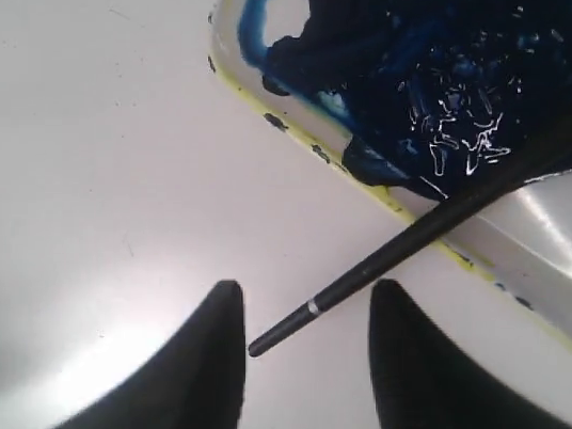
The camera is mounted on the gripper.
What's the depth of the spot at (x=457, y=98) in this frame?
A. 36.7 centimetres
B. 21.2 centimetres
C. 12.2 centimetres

B. 21.2 centimetres

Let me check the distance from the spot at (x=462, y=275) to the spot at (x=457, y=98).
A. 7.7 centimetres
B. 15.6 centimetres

A. 7.7 centimetres

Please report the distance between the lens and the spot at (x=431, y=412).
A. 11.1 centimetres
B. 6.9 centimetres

B. 6.9 centimetres

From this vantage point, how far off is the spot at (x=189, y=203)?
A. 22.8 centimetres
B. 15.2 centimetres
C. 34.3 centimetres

C. 34.3 centimetres

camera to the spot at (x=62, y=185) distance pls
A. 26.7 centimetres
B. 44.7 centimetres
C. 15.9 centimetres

B. 44.7 centimetres

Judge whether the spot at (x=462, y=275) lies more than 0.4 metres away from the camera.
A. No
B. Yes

A. No

